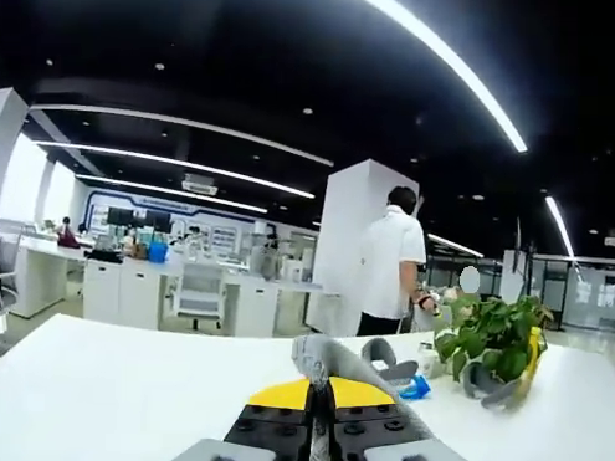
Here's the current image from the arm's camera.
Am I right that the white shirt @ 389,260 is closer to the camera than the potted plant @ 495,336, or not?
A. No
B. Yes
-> A
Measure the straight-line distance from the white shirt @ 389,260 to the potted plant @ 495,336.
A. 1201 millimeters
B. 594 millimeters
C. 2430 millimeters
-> A
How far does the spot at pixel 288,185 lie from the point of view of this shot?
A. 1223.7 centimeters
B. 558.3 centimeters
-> B
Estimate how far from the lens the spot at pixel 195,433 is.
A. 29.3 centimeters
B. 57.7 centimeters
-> A
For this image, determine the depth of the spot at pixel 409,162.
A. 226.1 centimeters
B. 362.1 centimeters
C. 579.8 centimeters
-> B
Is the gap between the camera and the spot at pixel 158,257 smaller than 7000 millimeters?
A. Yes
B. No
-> A
